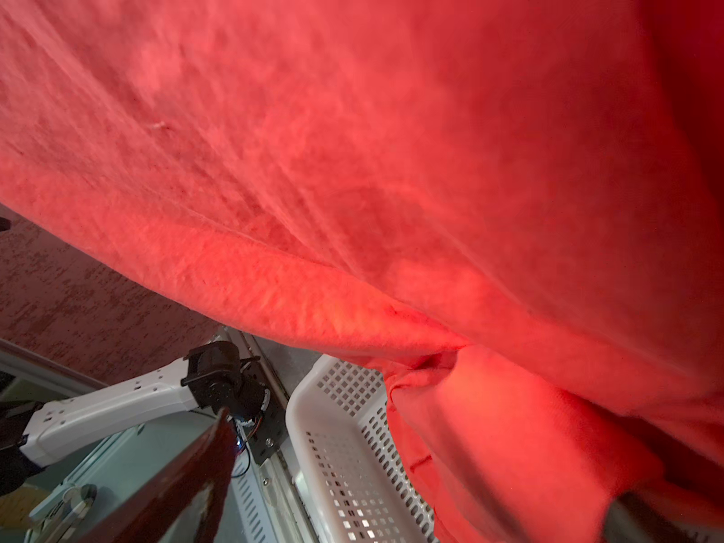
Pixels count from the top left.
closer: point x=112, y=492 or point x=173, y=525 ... Point x=173, y=525.
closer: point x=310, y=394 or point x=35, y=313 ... Point x=310, y=394.
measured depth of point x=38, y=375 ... 0.629 meters.
